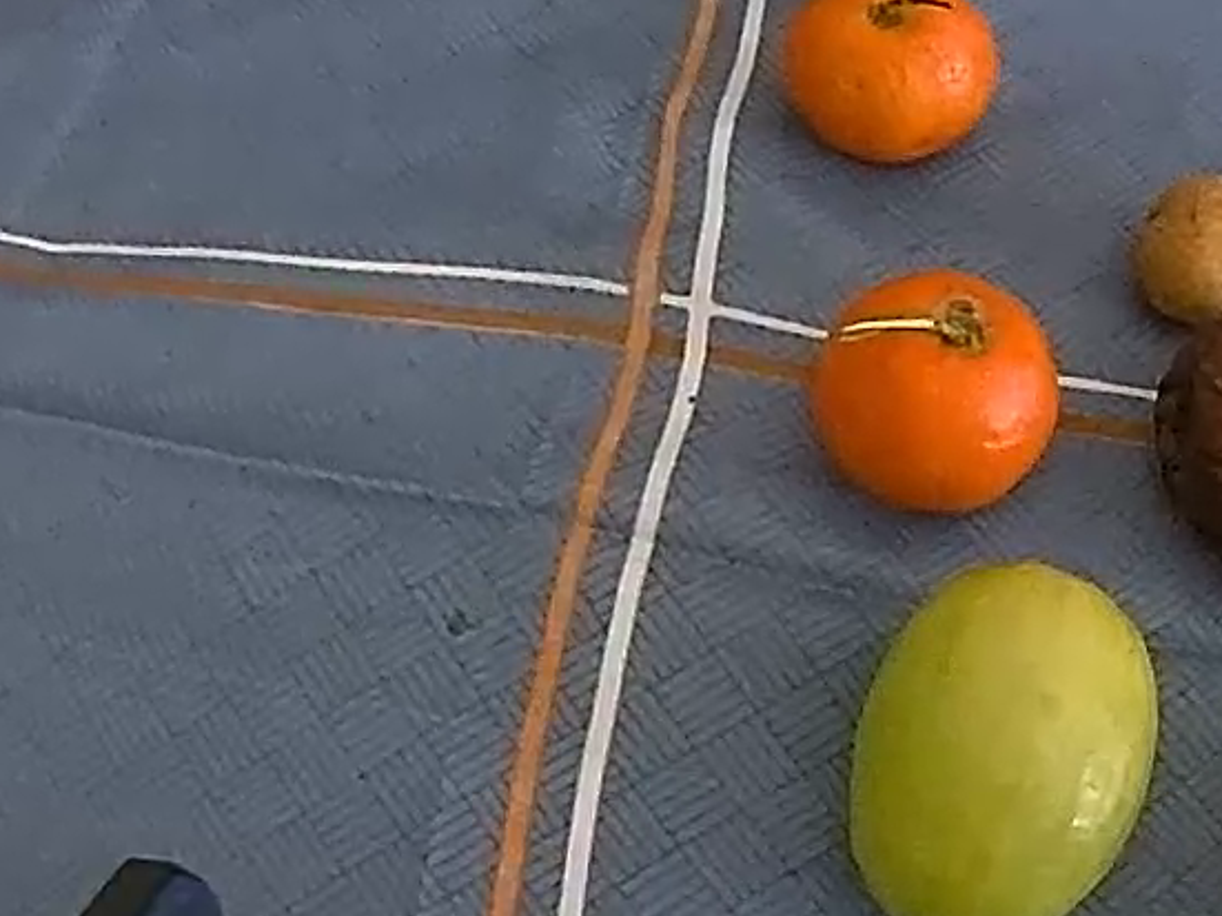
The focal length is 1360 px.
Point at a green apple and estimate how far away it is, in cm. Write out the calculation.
Pixel: (1007, 728)
Edge pixels: (864, 711), (1142, 804)
Size in pixels = sqrt((1142 - 864)**2 + (804 - 711)**2) = 293 px
Real size ~ 3.6 cm
Distance from the camera = focal length * real size / size in pixels = 1360 * 3.6 / 293 = 16.7 cm
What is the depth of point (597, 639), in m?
0.195
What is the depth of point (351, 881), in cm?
17.8
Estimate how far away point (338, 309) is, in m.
0.220
